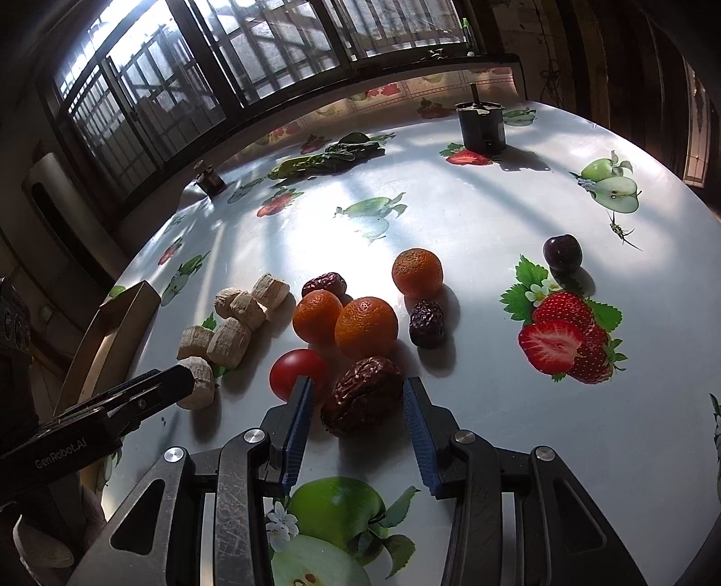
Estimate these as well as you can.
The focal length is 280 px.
Tapping the wrinkled dark red date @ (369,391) on its right side as the camera sees it: will that move the wrinkled dark red date away from the dark cherry @ (562,251)?
(1) no
(2) yes
2
If the photo were rotated 90 degrees clockwise, which would be further left: the dark cherry @ (562,251) or the wrinkled dark red date?
(1) the dark cherry
(2) the wrinkled dark red date
2
If the wrinkled dark red date slid into the dark cherry @ (562,251), which way would the dark cherry @ (562,251) get knocked from the camera's view, left or right?
(1) right
(2) left
1
If the items were listed from top to bottom as they appear in the image, would the dark cherry @ (562,251) come before the wrinkled dark red date?
(1) yes
(2) no
1
